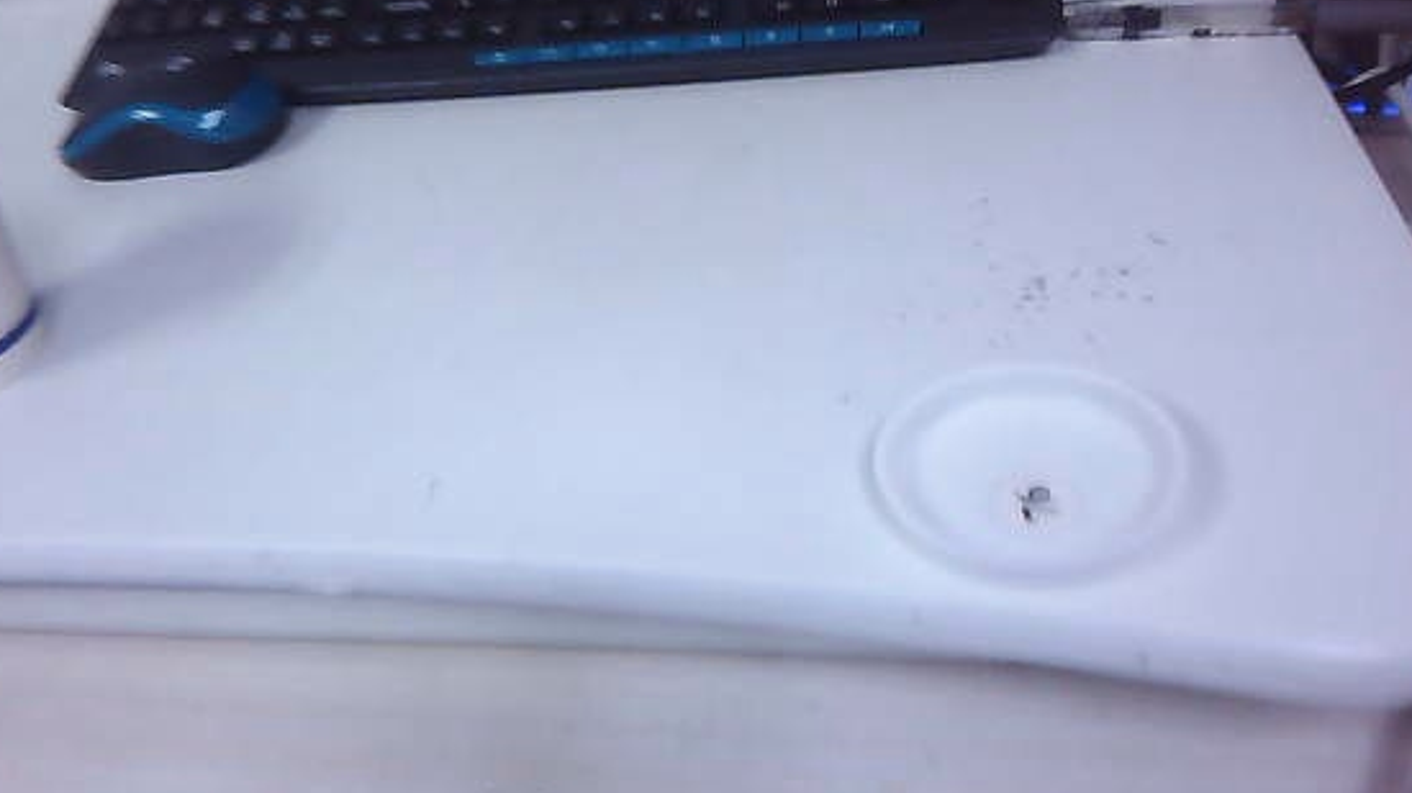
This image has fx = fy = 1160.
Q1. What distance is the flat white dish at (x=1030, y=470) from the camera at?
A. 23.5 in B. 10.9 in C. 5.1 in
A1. B. 10.9 in

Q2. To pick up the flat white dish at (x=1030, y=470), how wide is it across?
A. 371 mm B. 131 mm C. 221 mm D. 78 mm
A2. D. 78 mm

